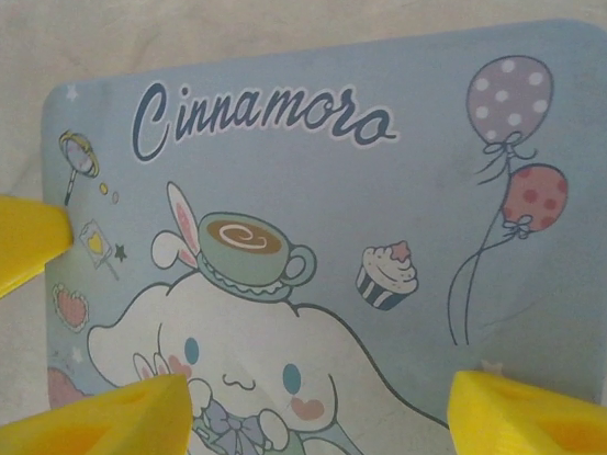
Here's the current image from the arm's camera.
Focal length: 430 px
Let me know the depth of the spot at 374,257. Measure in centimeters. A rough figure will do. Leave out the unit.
10
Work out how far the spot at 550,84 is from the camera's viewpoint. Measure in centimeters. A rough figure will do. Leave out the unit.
8
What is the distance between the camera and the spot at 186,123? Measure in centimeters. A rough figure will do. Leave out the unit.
12
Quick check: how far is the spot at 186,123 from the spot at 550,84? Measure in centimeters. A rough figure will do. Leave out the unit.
9
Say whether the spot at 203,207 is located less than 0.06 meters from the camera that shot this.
Nope
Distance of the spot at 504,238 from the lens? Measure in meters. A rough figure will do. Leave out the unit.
0.08
